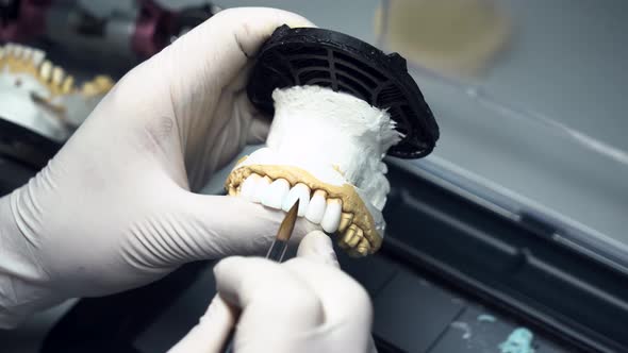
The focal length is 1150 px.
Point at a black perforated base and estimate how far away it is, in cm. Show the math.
Pixel: (346, 77)
Endpoints: (263, 47), (438, 125)
Size in the image = √((438 - 263)² + (125 - 47)²) = 192 px
Physical size ≈ 7.0 cm
Depth = focal length · physical size / size in the image = 1150 · 7.0 / 192 = 41.9 cm
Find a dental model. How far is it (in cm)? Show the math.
Pixel: (331, 132)
Endpoints: (327, 30), (342, 247)
Size in the image = √((342 - 327)² + (247 - 30)²) = 218 px
Physical size ≈ 8.1 cm
Depth = focal length · physical size / size in the image = 1150 · 8.1 / 218 = 42.7 cm
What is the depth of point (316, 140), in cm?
43.3
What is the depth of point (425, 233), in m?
0.533
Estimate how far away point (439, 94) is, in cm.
55.6
